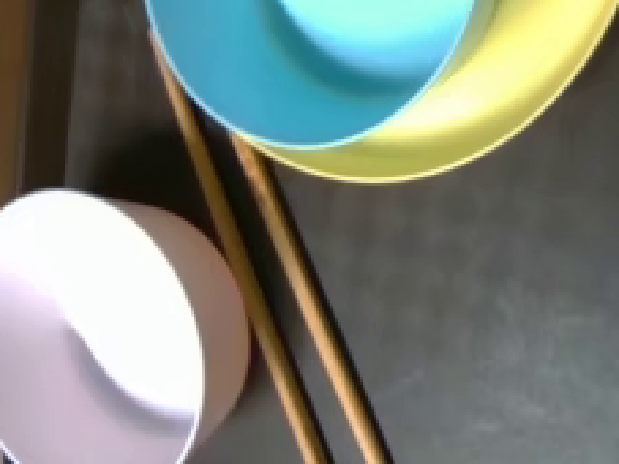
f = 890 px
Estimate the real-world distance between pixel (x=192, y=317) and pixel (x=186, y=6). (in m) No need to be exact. 0.11 metres
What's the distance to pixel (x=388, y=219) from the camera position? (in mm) Somewhere near 319 millimetres.
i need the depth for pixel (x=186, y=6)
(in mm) I'd say 306 millimetres.
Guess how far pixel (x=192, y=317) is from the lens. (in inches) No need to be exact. The camera is 12 inches from pixel (x=192, y=317).
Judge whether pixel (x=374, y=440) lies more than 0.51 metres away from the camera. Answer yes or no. No.
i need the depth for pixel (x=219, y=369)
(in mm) 330 millimetres or so.
